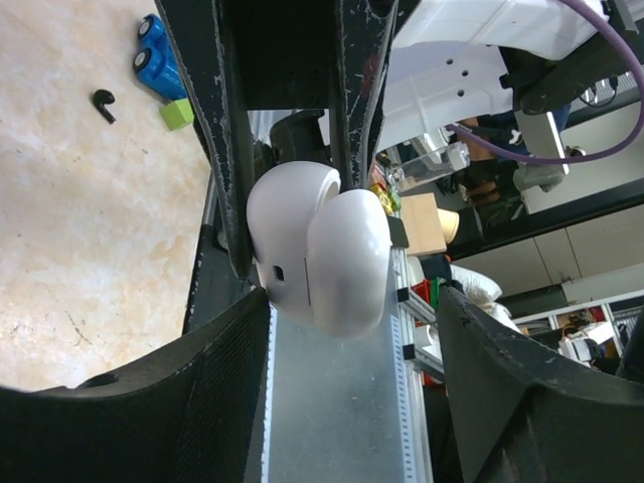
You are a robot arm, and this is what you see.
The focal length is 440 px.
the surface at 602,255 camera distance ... 159.2 in.
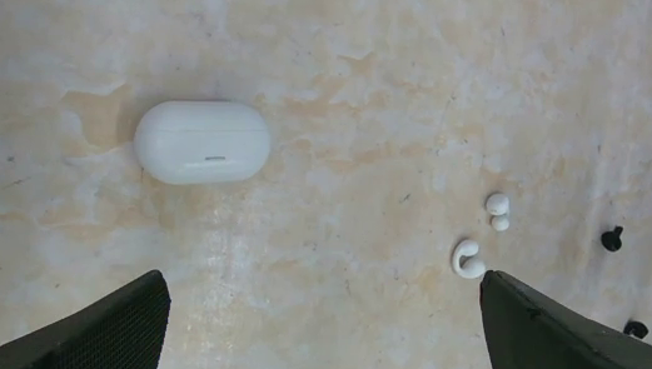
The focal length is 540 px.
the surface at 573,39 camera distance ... 17.4 in.
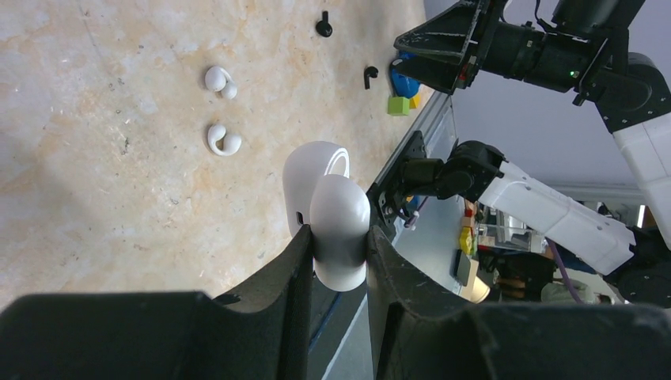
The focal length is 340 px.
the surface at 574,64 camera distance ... 14.1 in.
